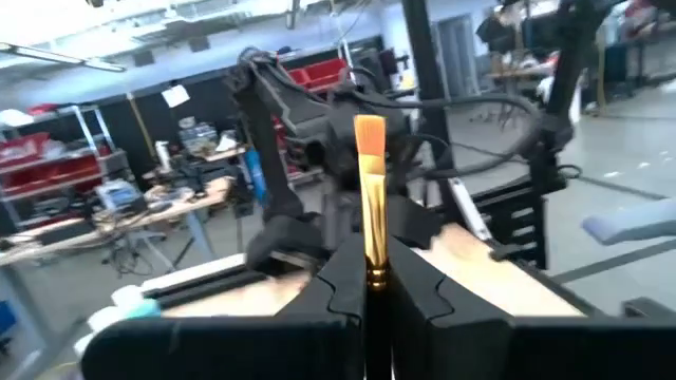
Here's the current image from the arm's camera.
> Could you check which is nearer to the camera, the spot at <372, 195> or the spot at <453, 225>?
The spot at <372, 195> is nearer.
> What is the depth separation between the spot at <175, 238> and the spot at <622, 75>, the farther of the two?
Just about 0.88 m.
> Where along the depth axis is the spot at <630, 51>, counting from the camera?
Somewhere near 4.49 m.
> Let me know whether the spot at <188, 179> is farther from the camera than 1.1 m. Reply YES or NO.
YES
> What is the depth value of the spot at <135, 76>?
Close to 4.26 m.
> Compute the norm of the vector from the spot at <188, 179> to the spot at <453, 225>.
~1.76 m
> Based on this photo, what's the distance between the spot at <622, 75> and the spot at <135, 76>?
They're about 6.40 m apart.
